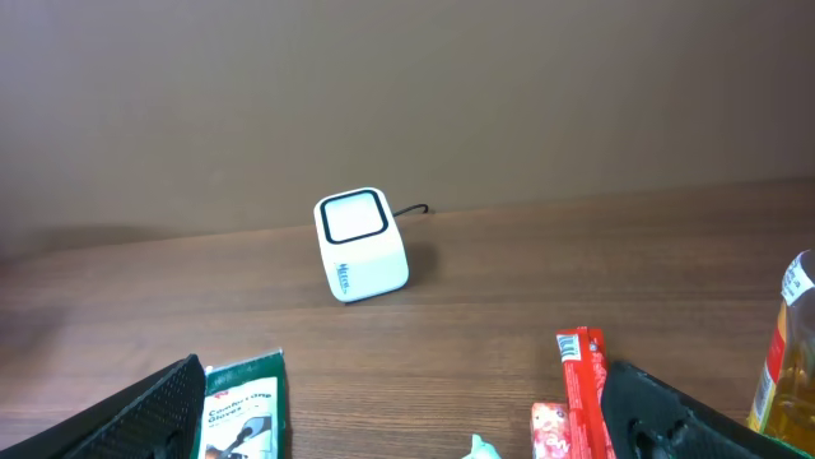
Counting the bottle at (x=782, y=412) and the orange-red snack packet at (x=581, y=343), how many lie further right in the image than the orange-red snack packet at (x=581, y=343): none or one?
one
To make the bottle at (x=782, y=412)'s bounding box enclose the teal packet at (x=242, y=426) as well, do you extend it on the right or left side?
left
If the goal is to get the orange-red snack packet at (x=581, y=343) farther from the photo's vertical midline, should I tap its right or left side?
left
In a y-up frame laid over the photo, is the y component of the offset vector from the white barcode scanner at (x=358, y=231) toward the teal packet at (x=242, y=426) positive or negative?
negative
A horizontal line sweeps up the photo from the bottom edge. Which of the orange-red snack packet at (x=581, y=343) or the white barcode scanner at (x=358, y=231) does it touch first?
the orange-red snack packet
A robot ignoring depth compares the image sizes of the white barcode scanner at (x=358, y=231) and the orange-red snack packet at (x=581, y=343). Would it underestimate or overestimate the true size of the white barcode scanner at (x=358, y=231) relative to the orange-red snack packet at (x=581, y=343)?
underestimate
